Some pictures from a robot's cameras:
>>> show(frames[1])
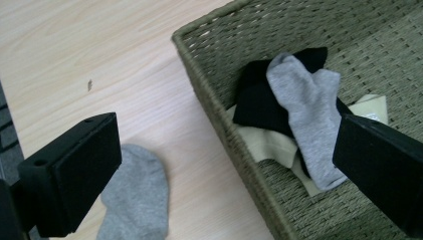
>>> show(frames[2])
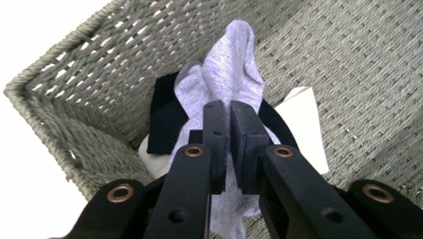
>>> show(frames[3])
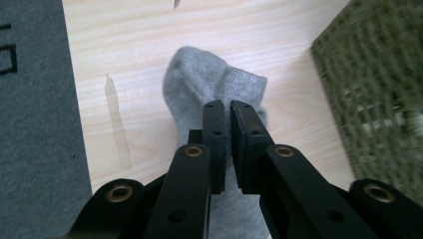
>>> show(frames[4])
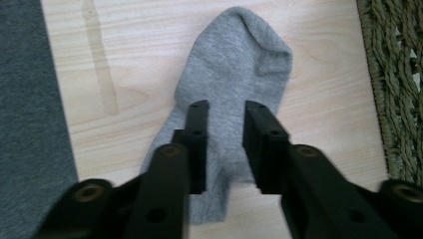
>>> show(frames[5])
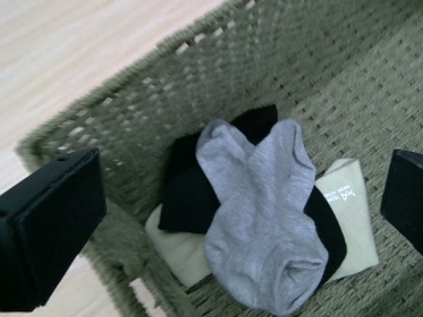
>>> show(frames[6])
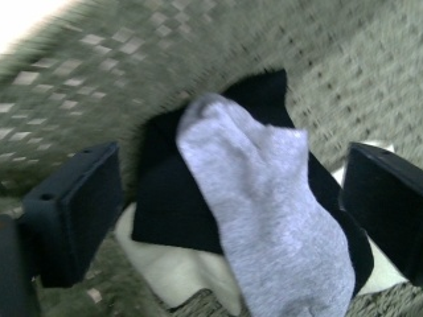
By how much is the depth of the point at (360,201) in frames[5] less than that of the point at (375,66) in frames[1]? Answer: 1.7 inches
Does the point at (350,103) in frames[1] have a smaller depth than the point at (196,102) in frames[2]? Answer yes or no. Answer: no
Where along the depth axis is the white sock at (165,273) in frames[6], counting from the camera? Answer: 7.1 inches
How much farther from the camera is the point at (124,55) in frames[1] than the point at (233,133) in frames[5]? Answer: 2.9 inches
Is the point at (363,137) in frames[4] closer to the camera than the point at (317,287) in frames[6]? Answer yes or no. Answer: no
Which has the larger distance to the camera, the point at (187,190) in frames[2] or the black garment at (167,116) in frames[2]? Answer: the black garment at (167,116) in frames[2]
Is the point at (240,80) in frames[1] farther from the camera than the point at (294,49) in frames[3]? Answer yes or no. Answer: yes
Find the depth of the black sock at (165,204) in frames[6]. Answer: 6.7 inches
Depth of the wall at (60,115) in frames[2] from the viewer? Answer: 5.9 inches
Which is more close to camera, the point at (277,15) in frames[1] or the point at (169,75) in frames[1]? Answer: the point at (277,15) in frames[1]
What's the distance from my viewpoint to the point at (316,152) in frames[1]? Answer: 7.7 inches
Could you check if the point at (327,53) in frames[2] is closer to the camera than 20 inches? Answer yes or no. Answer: yes
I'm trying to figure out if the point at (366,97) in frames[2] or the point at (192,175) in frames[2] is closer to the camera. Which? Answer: the point at (192,175) in frames[2]
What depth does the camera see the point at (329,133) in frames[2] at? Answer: 8.8 inches
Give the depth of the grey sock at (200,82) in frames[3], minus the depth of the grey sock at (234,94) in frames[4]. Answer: -0.9 inches
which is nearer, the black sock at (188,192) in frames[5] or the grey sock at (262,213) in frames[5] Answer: the grey sock
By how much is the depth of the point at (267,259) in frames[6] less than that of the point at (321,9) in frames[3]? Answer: 3.7 inches
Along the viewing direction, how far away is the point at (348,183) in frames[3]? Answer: 7.9 inches
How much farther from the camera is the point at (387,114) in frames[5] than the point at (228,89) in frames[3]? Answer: 5.0 inches
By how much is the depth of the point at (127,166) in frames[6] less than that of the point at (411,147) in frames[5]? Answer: 1.9 inches
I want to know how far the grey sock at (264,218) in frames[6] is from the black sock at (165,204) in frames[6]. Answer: 2.4 inches
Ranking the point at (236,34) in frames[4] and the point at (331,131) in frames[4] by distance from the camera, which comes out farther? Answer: the point at (331,131) in frames[4]
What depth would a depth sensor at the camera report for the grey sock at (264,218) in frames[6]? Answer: 5.7 inches
